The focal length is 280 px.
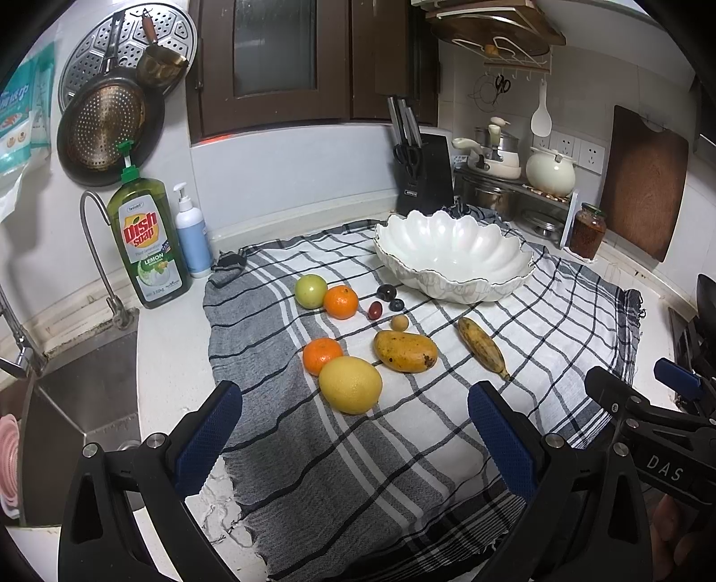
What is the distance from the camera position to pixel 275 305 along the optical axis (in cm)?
40.8

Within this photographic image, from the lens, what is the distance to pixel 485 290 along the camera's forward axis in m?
0.34

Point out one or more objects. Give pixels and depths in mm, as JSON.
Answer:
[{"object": "big yellow citrus", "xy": [351, 384], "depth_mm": 240}, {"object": "mango", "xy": [405, 351], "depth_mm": 290}]

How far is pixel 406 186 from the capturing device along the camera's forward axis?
680mm

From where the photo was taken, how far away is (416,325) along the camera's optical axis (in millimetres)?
367

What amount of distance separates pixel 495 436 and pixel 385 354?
0.722ft

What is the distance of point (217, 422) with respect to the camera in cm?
8.2

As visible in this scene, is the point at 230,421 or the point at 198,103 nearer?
the point at 230,421

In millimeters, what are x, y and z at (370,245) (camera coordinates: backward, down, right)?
(-568, -124, 33)

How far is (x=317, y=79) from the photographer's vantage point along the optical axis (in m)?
0.47

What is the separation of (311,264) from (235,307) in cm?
16.8

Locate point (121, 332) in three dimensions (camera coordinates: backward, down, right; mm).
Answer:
(-365, 50, -422)

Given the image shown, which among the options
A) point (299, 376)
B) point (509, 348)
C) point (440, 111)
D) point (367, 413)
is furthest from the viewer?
point (440, 111)

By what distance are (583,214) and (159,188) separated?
3.112 feet

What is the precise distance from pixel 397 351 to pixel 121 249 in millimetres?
446

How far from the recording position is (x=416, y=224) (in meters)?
0.54

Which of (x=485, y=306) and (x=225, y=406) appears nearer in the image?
(x=225, y=406)

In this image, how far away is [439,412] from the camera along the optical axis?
0.852ft
